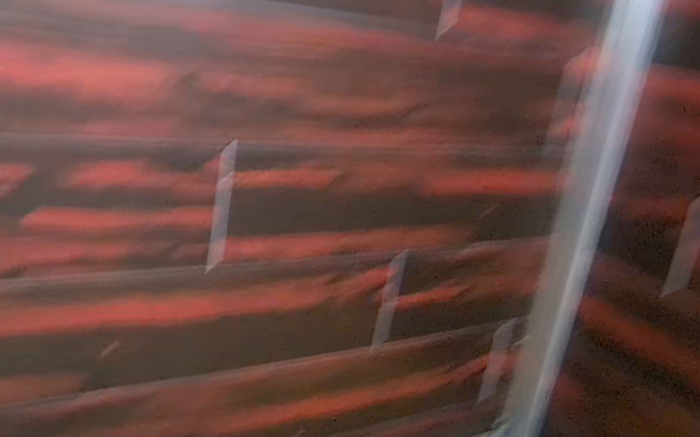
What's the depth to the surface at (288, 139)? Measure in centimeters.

Roughly 52.9 cm

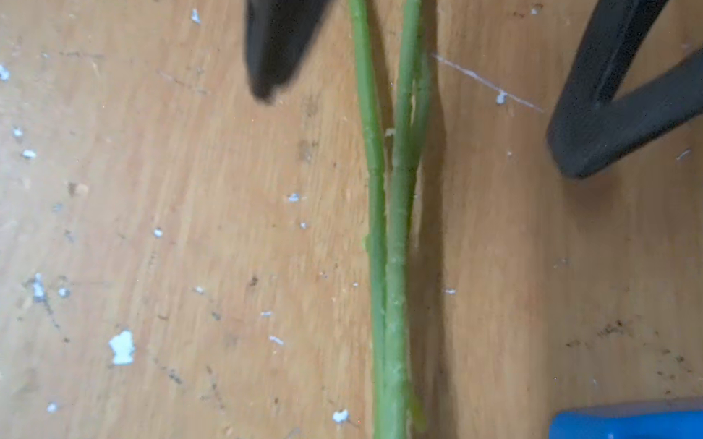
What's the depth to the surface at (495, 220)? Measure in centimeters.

Roughly 16.0 cm

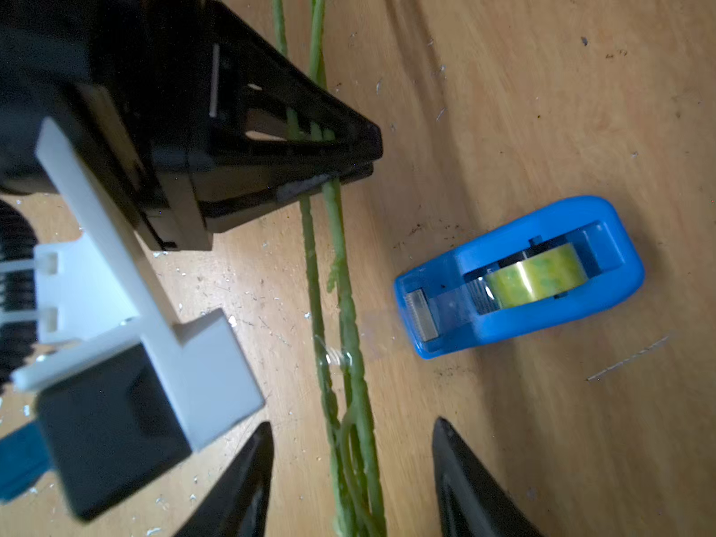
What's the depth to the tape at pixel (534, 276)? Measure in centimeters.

Roughly 14.3 cm

